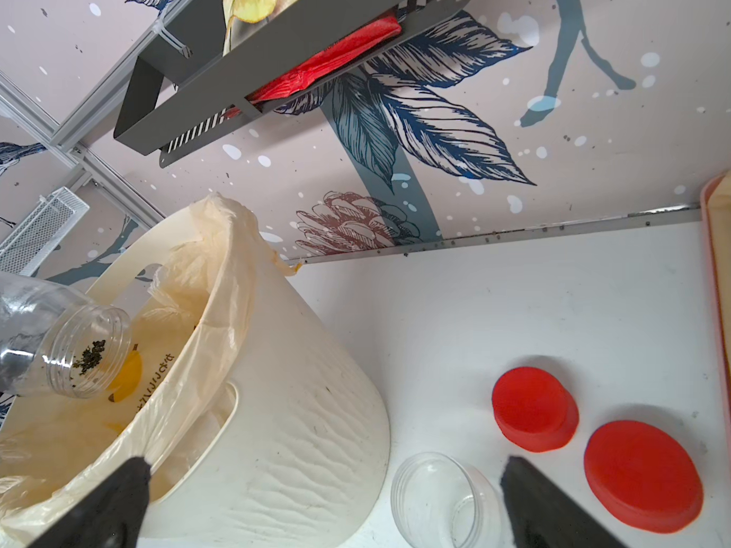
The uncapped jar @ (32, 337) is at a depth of 8.1 inches.
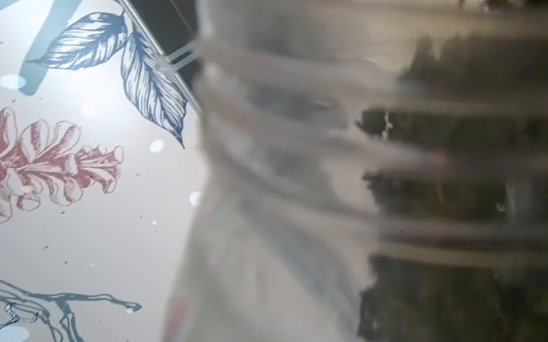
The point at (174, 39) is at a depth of 14.6 inches.
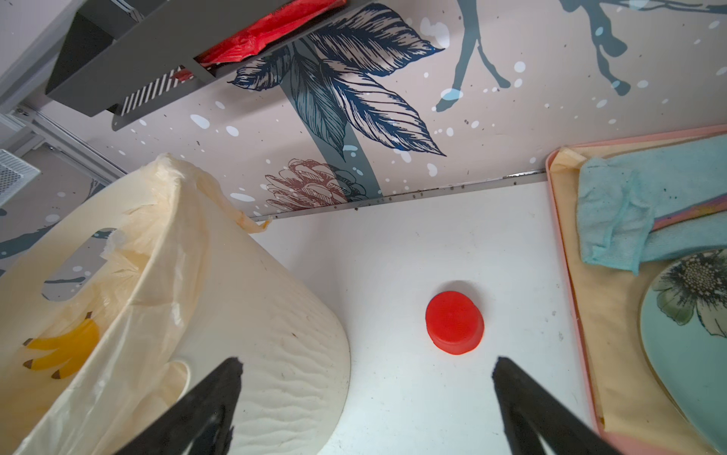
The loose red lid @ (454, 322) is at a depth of 12.5 inches.
